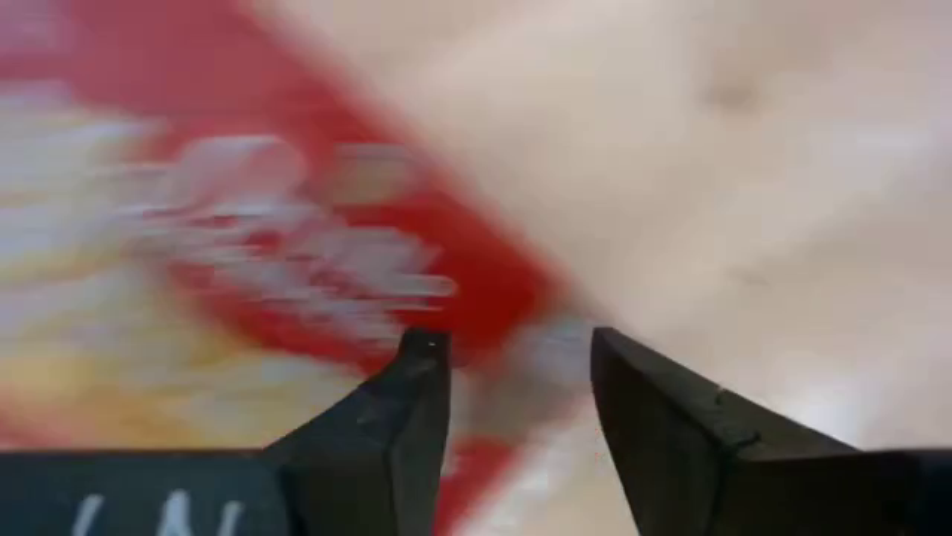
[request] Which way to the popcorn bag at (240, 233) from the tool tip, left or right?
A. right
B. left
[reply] B.
